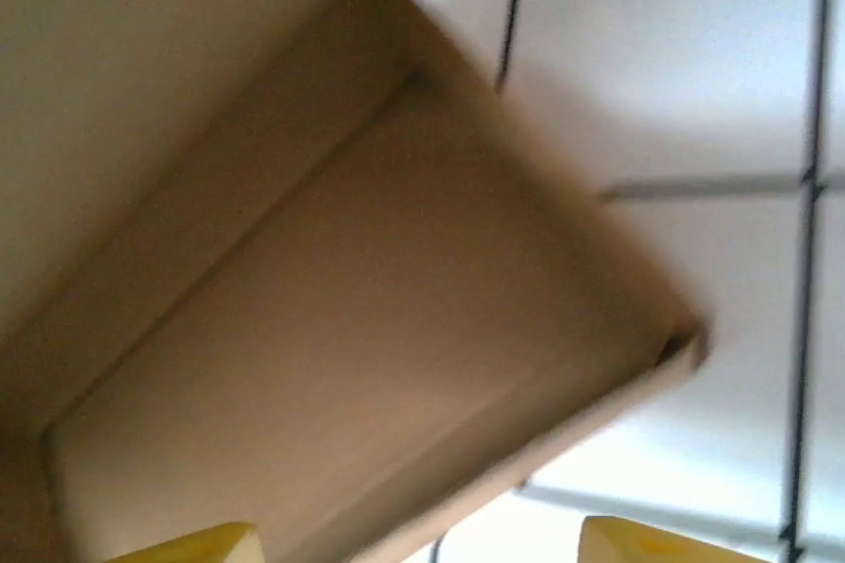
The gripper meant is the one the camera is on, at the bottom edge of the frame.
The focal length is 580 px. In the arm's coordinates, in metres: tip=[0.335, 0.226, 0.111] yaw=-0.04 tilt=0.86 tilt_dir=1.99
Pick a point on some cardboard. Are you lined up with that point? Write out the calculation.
Cardboard: at (326, 341)
Going straight down, the gripper lands at: (568, 528)
Gap right in the picture ≈ -0.086 m
Gap up in the picture ≈ 0.071 m
Picture right, in the arm's axes = (cos(yaw), sin(yaw)) = (cos(-0.04), sin(-0.04)) = (0.999, -0.040)
Picture up, in the arm's axes = (-sin(yaw), cos(yaw)) = (0.040, 0.999)
Move = gap right × picture right + gap up × picture up = -0.086 × (0.999, -0.040) + 0.071 × (0.040, 0.999) = (-0.083, 0.074) m
Goal = tip + move = (0.335, 0.226) + (-0.083, 0.074) = (0.252, 0.300) m
Length of the move = √((-0.083)² + 0.074²) = 0.111 m
Lined up (within 0.02 m)? 0.111 ≥ 0.02, so no
